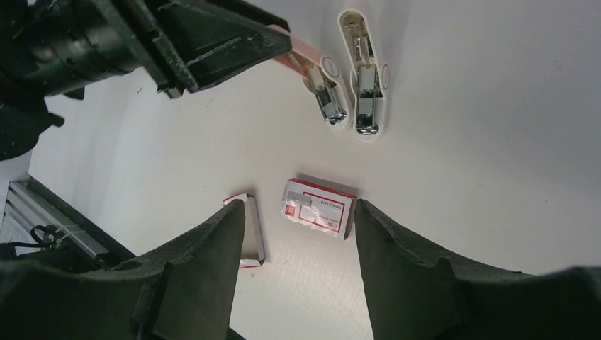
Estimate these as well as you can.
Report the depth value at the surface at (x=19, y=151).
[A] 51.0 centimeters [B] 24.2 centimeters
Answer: [B]
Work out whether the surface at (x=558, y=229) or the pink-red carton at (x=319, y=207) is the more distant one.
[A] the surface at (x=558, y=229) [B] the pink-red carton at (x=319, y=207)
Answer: [B]
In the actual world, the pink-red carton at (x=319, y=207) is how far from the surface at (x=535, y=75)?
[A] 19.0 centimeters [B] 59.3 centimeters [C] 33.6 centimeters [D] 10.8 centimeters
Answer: [A]
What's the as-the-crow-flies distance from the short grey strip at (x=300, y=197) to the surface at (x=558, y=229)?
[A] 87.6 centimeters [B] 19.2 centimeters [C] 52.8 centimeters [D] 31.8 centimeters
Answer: [B]
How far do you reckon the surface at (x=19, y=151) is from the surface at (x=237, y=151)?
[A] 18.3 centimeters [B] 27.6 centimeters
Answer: [A]
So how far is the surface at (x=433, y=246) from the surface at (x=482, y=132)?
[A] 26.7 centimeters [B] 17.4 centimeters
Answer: [B]
